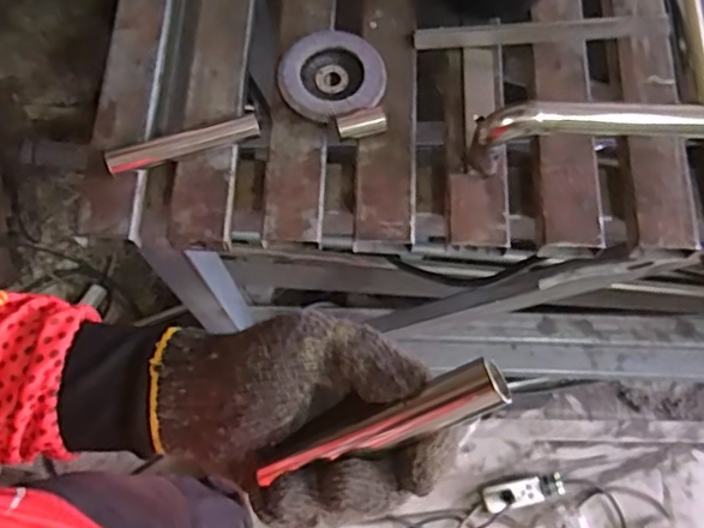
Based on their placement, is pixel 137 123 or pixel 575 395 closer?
pixel 137 123

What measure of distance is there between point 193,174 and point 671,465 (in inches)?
42.82

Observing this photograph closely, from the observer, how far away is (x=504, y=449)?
127.2 cm

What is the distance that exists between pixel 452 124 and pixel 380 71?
0.076 m

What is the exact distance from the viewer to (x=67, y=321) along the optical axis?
13.03 inches

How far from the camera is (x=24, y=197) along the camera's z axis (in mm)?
1423

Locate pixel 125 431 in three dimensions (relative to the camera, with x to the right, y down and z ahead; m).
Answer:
(-0.110, 0.081, 0.337)

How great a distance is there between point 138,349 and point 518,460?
1.064 meters

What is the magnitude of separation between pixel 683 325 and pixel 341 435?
1018 mm

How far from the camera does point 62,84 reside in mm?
1509

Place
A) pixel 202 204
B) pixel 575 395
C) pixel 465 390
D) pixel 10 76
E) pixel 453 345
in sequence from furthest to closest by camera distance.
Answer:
pixel 10 76 → pixel 575 395 → pixel 453 345 → pixel 202 204 → pixel 465 390

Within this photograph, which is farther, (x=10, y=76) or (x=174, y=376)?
(x=10, y=76)

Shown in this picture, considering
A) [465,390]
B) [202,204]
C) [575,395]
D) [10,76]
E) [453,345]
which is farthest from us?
[10,76]

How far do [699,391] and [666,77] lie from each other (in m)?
0.885

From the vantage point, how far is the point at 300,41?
603mm

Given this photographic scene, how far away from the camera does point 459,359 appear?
1.176m

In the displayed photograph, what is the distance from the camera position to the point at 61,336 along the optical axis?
0.325 m

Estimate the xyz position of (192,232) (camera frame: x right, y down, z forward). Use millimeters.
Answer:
(-128, -26, 557)

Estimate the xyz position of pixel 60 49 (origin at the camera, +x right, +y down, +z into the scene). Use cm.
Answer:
(-65.0, -47.7, 154.4)

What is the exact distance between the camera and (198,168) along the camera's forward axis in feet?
1.879

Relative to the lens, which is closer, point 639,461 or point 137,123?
point 137,123

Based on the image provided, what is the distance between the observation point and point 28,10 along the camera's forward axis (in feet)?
5.233

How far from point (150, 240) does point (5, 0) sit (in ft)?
4.070
